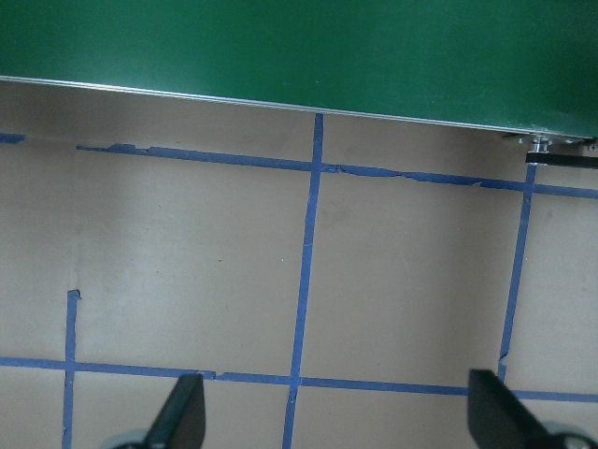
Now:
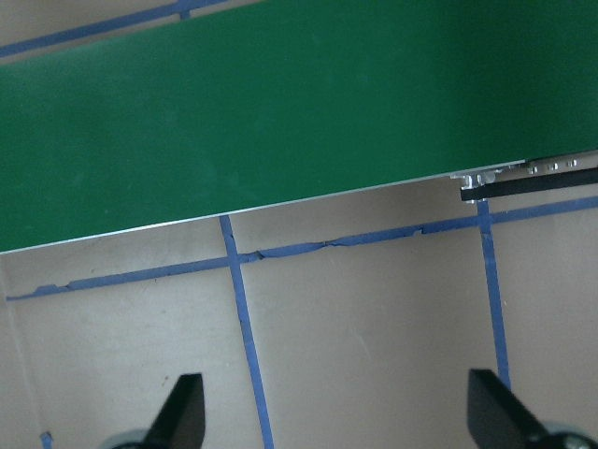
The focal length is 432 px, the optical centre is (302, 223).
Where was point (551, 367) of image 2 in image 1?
[532, 221]
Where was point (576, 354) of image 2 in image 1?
[549, 214]
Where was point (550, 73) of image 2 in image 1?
out of view
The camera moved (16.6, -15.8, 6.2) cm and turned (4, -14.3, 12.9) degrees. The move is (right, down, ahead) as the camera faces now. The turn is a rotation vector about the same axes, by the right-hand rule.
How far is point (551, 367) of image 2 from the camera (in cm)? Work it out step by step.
Match in image 1: (532, 221)
Lens distortion: small
Corrected for the turn = (532, 221) rotated by (-4, 14.3, -12.9) degrees = (689, 179)
Parallax in y = 179 − 367 = -188 px
Pixels from centre = 179 − 223 = -44 px
Depth = (focal length × move down − pixels from centre × move ahead) ÷ parallax = (432 × (-15.8) − (-44) × 6.2) ÷ (-188) = (-6825.6 − (-272.8)) ÷ (-188) = -6552.8 ÷ (-188) = 34.9 cm
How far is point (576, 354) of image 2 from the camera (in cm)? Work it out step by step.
Match in image 1: (549, 214)
Lens distortion: small
Corrected for the turn = (549, 214) rotated by (-4, 14.3, -12.9) degrees = (710, 166)
Parallax in y = 166 − 354 = -188 px
Pixels from centre = 166 − 223 = -57 px
Depth = (focal length × move down − pixels from centre × move ahead) ÷ parallax = (432 × (-15.8) − (-57) × 6.2) ÷ (-188) = (-6825.6 − (-353.4)) ÷ (-188) = -6472.2 ÷ (-188) = 34.4 cm
